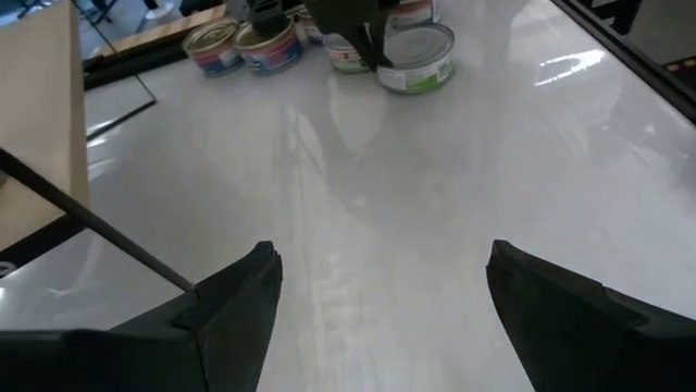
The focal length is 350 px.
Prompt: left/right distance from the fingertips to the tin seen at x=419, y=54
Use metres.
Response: 0.058 m right

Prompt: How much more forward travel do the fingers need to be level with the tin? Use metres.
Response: ~0.292 m

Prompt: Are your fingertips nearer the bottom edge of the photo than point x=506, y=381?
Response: no

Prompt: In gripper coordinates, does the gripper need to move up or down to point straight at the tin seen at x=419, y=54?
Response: up

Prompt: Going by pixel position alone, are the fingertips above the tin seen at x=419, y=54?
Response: no

